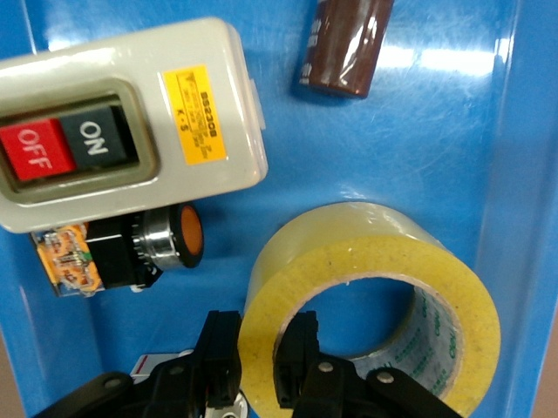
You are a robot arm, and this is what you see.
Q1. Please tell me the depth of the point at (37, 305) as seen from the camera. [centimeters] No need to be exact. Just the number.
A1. 16

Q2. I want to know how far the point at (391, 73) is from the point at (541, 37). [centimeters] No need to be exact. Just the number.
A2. 6

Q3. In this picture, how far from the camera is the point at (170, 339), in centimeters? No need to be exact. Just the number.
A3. 19

